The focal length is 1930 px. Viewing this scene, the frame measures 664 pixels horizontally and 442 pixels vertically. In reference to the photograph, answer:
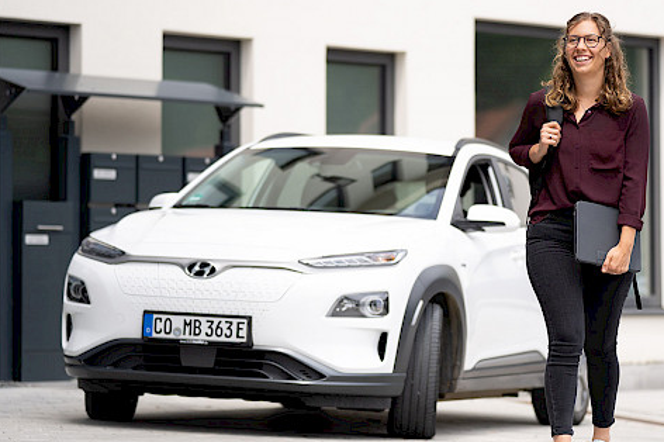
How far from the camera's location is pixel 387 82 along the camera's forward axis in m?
16.3

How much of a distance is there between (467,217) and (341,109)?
5838 mm

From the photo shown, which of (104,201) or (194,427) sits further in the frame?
(104,201)

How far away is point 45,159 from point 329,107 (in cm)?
280

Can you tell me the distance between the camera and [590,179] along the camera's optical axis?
307 inches

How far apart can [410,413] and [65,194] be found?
4.95 metres

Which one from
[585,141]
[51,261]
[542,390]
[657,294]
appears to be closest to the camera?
[585,141]

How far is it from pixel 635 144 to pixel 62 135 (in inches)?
270

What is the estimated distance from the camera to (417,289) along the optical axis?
958 centimetres

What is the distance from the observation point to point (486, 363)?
1050 centimetres

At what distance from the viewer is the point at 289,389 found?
932 centimetres

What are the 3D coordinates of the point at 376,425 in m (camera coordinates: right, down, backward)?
(0.25, 1.14, -10.81)

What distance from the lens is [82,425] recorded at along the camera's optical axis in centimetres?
985

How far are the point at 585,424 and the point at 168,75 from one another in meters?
4.76

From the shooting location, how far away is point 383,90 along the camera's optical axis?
53.5 ft

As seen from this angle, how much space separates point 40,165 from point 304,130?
7.63 feet

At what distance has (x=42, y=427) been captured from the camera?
9.71 metres

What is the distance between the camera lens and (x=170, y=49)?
594 inches

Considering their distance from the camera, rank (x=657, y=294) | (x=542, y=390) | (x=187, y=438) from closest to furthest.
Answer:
(x=187, y=438) → (x=542, y=390) → (x=657, y=294)

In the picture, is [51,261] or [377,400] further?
[51,261]

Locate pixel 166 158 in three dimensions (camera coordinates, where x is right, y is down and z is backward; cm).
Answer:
(-121, -46, -1418)

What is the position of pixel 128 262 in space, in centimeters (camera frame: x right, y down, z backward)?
(-100, 20, -957)

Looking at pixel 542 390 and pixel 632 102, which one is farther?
pixel 542 390
